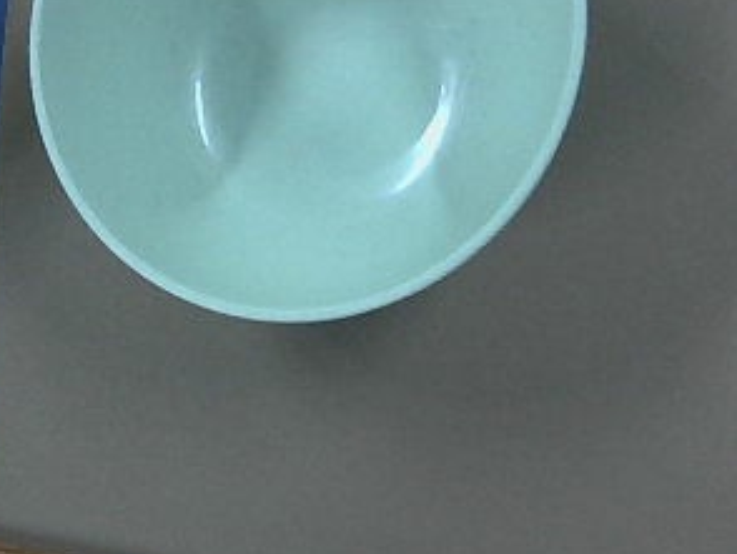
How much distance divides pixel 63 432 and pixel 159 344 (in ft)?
0.130

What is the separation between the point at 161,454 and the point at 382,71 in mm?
126

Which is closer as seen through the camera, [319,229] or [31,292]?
[319,229]

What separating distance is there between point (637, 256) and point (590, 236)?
13 millimetres

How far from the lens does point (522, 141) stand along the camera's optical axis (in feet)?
0.896

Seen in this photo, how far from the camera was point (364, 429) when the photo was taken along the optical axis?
1.054 ft

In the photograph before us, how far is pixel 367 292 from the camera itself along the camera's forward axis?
27.0 cm

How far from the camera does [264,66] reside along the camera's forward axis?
326mm

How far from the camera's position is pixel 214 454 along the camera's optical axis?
331 mm

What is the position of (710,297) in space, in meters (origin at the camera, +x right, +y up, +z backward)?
(0.088, -0.005, -0.303)

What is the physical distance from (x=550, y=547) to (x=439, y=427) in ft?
0.139

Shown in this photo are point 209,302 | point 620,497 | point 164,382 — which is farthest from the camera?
point 164,382

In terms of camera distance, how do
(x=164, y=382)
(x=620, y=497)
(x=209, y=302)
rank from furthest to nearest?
(x=164, y=382), (x=620, y=497), (x=209, y=302)

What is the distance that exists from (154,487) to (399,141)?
0.121 meters

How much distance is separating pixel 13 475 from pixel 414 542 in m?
0.122

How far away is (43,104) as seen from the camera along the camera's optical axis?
28.4 centimetres

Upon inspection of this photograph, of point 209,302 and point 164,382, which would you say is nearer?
point 209,302

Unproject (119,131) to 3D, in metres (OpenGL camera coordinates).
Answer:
(-0.065, 0.038, -0.302)

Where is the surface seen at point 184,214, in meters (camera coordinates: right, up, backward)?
(-0.049, 0.017, -0.306)

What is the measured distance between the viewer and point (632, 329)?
0.307 meters

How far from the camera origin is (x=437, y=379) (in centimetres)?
31.8

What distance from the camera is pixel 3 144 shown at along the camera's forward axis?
0.350 metres

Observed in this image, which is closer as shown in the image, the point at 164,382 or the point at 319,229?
the point at 319,229
